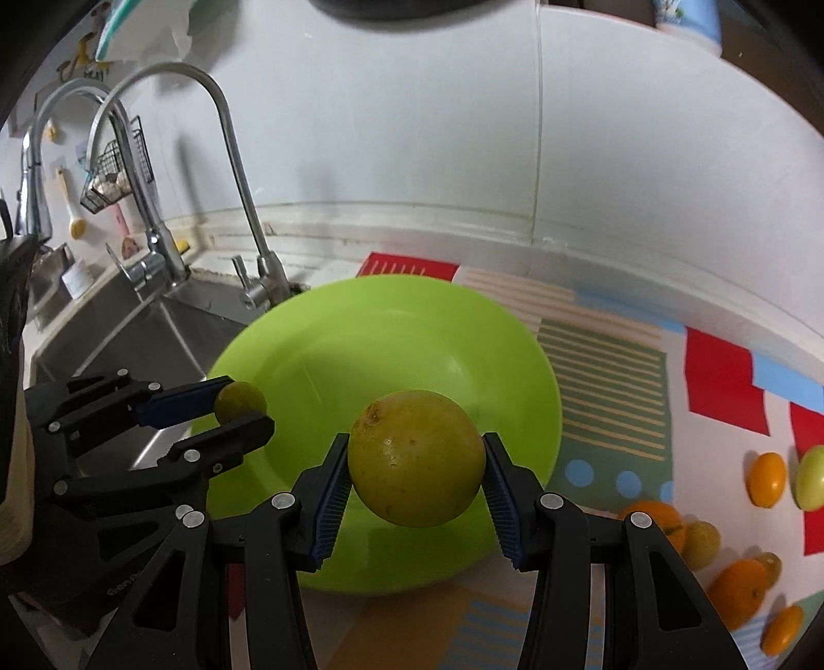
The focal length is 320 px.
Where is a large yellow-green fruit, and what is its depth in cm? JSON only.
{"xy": [416, 450], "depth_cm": 8.7}
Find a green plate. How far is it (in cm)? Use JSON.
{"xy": [341, 345], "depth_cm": 21.6}
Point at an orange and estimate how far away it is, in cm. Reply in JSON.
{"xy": [665, 515], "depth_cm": 9.2}
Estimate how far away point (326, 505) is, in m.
0.078
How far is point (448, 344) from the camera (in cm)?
20.4
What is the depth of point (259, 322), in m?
0.221
